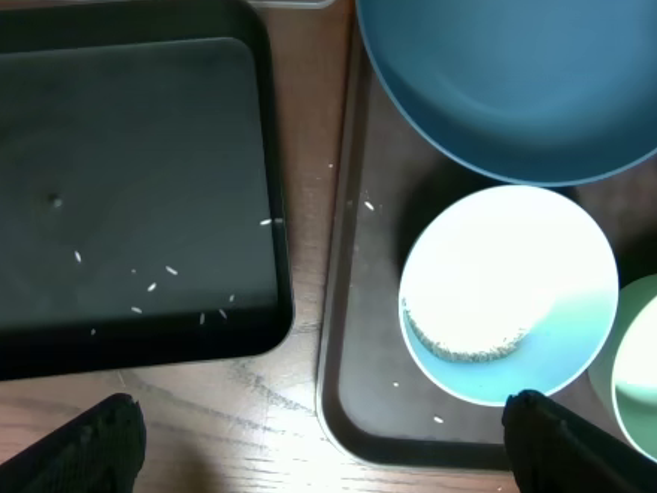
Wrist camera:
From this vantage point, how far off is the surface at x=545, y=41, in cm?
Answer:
28.3 cm
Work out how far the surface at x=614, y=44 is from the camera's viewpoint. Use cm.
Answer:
28.2 cm
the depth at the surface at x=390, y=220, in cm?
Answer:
29.6 cm
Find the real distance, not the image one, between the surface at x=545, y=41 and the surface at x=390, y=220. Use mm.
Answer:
137 mm
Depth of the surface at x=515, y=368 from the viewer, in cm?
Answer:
28.6 cm
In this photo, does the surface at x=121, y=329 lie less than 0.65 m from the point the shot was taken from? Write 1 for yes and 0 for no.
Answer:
1
